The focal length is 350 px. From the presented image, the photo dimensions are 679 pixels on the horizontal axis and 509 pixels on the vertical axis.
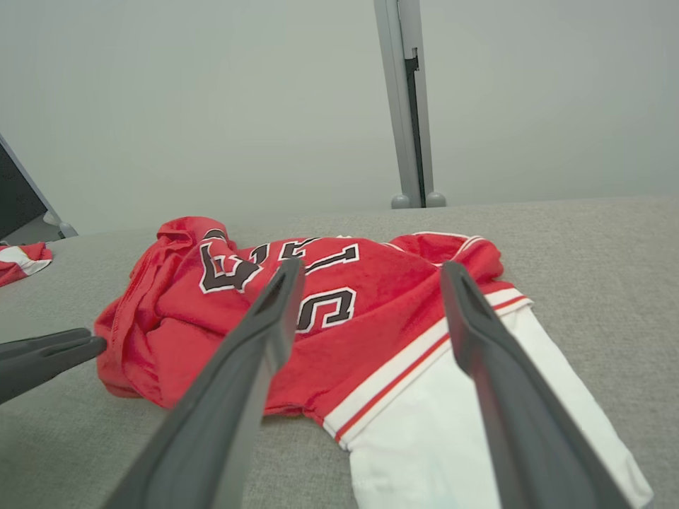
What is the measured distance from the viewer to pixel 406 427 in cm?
17.6

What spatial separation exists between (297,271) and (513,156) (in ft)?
2.00

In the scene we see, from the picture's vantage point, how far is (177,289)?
281 millimetres

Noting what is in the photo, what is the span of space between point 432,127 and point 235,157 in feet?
1.38

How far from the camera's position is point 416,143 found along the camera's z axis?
2.117 ft

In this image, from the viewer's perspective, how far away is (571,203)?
34.0cm

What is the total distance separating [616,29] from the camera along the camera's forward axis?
435mm

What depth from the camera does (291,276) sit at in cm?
9.8

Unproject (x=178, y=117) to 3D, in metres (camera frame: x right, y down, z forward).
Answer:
(-0.334, -0.286, 0.744)

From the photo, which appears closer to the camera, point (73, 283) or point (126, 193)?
point (73, 283)

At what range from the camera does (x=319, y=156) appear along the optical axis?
70.1 centimetres

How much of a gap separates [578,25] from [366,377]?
57.8 centimetres

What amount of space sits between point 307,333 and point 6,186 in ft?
8.25

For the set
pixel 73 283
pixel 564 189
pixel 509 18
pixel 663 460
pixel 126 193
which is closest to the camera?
pixel 663 460

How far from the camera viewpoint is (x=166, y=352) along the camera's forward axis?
235 mm

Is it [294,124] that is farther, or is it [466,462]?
[294,124]

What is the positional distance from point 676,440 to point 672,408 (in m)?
0.02

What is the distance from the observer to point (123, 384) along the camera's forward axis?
0.788ft

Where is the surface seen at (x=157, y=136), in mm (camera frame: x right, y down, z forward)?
(-398, -261, 788)

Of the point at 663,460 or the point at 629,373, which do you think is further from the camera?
the point at 629,373

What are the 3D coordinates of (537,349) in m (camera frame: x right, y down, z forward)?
(0.120, 0.058, 0.197)

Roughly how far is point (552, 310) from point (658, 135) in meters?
0.51

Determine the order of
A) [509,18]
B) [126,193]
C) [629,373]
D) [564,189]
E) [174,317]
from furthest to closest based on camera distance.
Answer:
[126,193], [564,189], [509,18], [174,317], [629,373]
